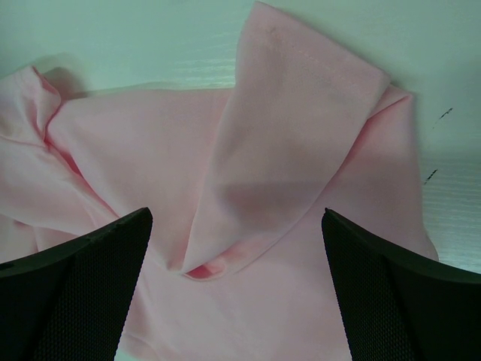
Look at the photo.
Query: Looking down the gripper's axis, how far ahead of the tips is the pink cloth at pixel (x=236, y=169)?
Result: The pink cloth at pixel (x=236, y=169) lies ahead of the gripper tips, along the gripper axis, by 0.054 m.
